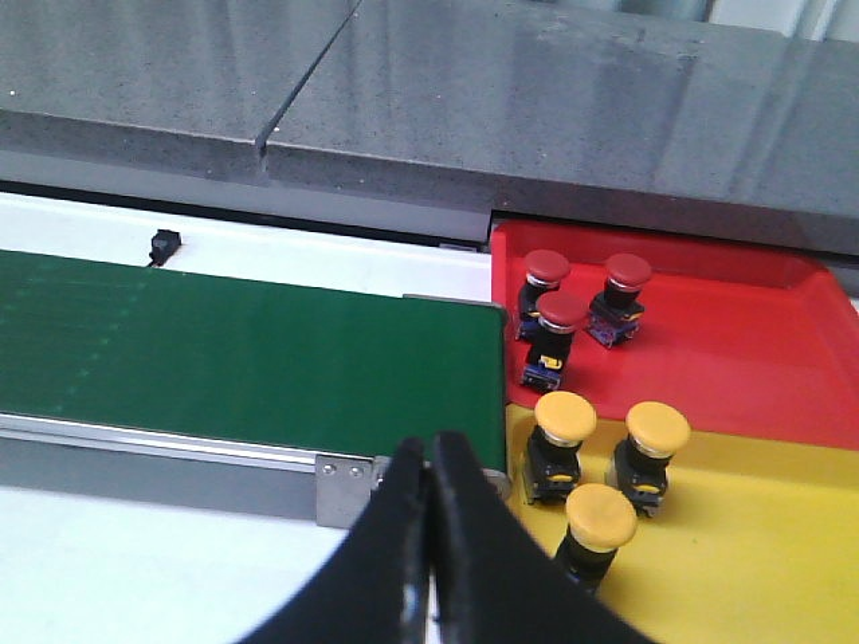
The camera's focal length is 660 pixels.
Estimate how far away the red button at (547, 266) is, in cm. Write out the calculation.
Real size: about 3.5 cm
Edge pixels: (526, 266), (569, 266)
Apparent size = 569 - 526 = 43 px
Depth = focal length * real size / apparent size = 660 * 3.5 / 43 = 53.7 cm
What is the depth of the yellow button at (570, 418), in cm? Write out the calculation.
Real size: about 3.7 cm
Edge pixels: (539, 402), (594, 430)
Apparent size = sqrt((594 - 539)^2 + (430 - 402)^2) = 62 px
Depth = focal length * real size / apparent size = 660 * 3.7 / 62 = 39.4 cm
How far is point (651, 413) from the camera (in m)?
0.413
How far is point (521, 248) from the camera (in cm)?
66.1
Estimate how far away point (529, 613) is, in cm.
6.4
